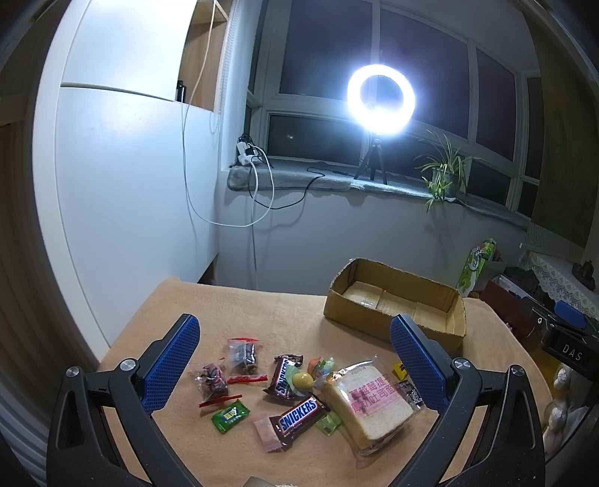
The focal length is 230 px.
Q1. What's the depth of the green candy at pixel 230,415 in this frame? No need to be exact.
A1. About 21 cm

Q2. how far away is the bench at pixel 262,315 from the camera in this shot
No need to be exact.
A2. About 40 cm

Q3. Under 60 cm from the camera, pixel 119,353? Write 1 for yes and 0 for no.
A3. 1

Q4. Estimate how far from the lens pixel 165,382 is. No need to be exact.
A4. About 7 cm

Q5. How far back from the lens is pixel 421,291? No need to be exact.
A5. About 45 cm

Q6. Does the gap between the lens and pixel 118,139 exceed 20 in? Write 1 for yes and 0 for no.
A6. 0

